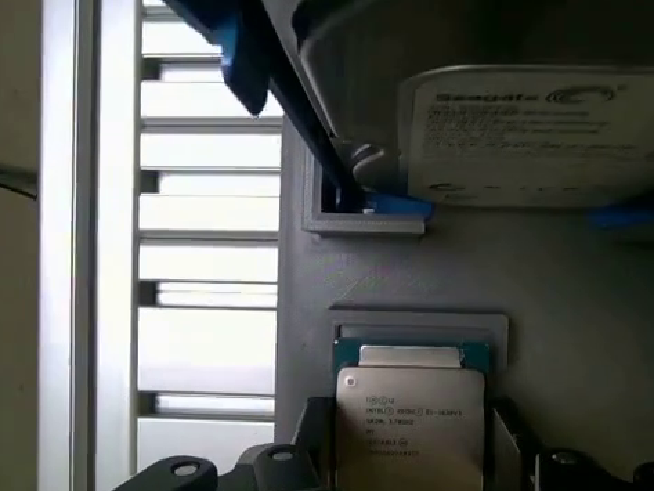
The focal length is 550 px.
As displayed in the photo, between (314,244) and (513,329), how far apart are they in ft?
0.235

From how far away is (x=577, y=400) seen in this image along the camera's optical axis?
0.171 meters

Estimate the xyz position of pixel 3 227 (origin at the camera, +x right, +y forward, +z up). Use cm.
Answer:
(-63.4, 111.2, 3.5)

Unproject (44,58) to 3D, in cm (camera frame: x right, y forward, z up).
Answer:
(-10.1, 20.4, 6.7)

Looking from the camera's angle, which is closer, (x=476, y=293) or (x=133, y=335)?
(x=476, y=293)

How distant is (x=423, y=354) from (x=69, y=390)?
129 mm

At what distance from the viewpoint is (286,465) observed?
0.337 feet

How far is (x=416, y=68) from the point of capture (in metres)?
0.061

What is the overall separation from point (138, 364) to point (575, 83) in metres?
0.179

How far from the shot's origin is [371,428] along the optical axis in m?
0.146

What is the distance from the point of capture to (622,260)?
17.0cm

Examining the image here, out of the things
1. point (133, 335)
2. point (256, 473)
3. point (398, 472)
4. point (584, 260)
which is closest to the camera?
point (256, 473)

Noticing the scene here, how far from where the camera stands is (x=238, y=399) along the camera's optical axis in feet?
0.636

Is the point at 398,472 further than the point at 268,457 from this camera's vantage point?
Yes

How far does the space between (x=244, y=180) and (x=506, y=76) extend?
143mm

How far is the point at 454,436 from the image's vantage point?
0.469 ft

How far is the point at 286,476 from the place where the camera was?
0.321 ft

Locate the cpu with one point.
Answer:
(408, 432)
